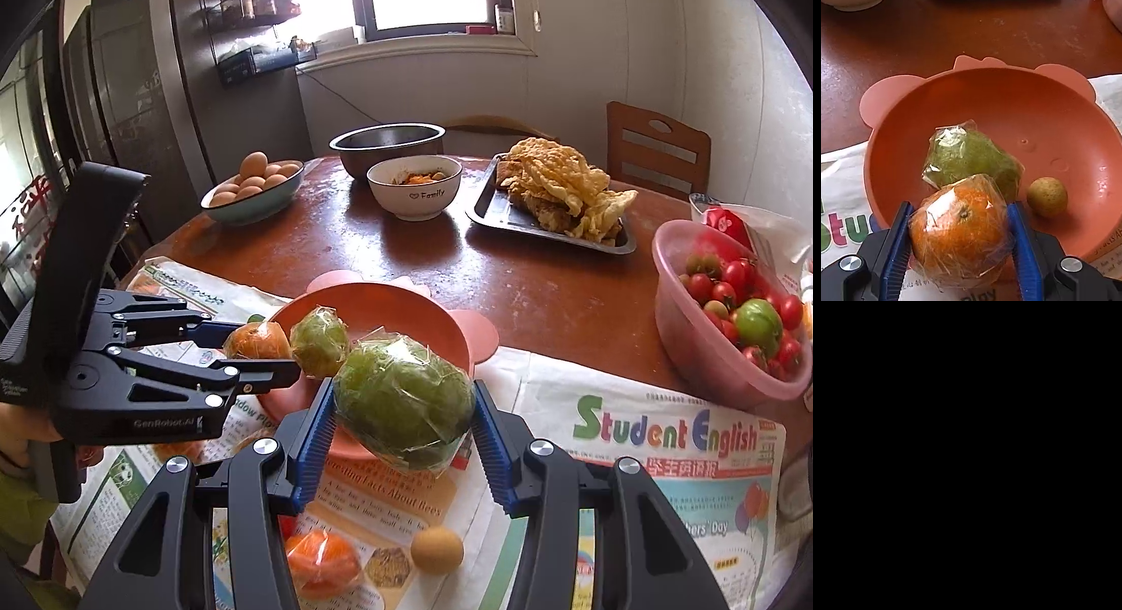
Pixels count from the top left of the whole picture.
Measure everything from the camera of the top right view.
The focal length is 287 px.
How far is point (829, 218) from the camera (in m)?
0.144
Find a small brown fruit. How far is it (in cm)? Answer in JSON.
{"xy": [1047, 196], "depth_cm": 14.7}
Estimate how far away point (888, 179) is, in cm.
14.5
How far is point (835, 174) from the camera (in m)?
0.159
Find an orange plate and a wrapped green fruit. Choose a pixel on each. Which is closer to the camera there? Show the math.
Orange plate: pixel (1080, 143), depth ≈ 18.2 cm
Wrapped green fruit: pixel (969, 159), depth ≈ 12.9 cm
Comparison: 12.9 < 18.2
Closer: wrapped green fruit
